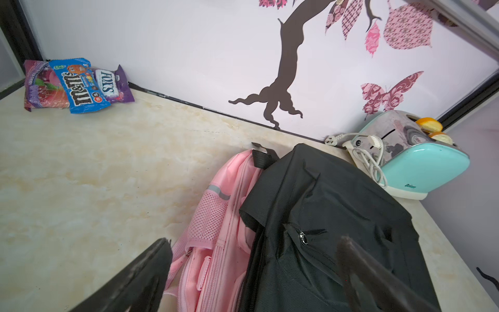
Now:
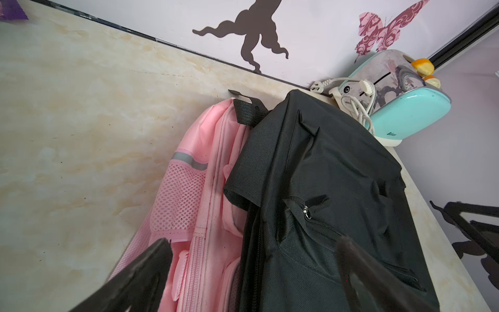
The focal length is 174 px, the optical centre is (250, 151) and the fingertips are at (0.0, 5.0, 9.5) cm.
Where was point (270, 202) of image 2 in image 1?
[273, 225]
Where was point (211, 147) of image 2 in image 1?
[234, 183]
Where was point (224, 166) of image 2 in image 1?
[242, 197]
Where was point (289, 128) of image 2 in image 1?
[293, 172]
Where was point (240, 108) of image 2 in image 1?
[256, 156]
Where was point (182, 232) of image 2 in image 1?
[208, 241]
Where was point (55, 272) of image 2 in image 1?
[124, 259]
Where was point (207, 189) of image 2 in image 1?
[228, 213]
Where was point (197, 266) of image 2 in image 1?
[216, 268]
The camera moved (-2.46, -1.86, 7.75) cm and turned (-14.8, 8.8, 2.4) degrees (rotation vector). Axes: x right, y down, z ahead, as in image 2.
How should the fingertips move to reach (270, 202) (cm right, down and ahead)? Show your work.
Match in image 1: (273, 225)
Lens distortion: small, but non-square pixels can throw off triangulation
Estimated depth ≈ 17.2 cm
Right of the camera ≈ 2.0 cm
Down from the camera ≈ 4.8 cm
From the fingertips = (right, down, depth) - fingertips = (2.0, 4.8, 17.2) - (0.0, 5.0, 9.5) = (2.0, -0.2, 7.7) cm
Between the fingers? no
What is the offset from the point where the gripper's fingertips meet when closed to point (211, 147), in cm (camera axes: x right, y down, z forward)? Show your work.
Match in image 1: (234, 183)
Lens distortion: small
With the camera's turn undone = (234, 183) rotated by (14.8, -8.8, -2.4) degrees = (207, 139)
Disparity in y = 139 - 147 = -8 px, too small to triangulate
Estimated depth ≈ 22.1 cm
Right of the camera = (x - centre x) × depth / focal length = (211 - 250) × 22.1 / 174 = -5.0 cm
Down from the camera = (y - centre y) × depth / focal length = (147 - 151) × 22.1 / 174 = -0.5 cm
From the fingertips = (right, down, depth) - fingertips = (-5.0, -0.5, 22.1) - (0.0, 5.0, 9.5) = (-5.0, -5.5, 12.6) cm
Between the fingers? no
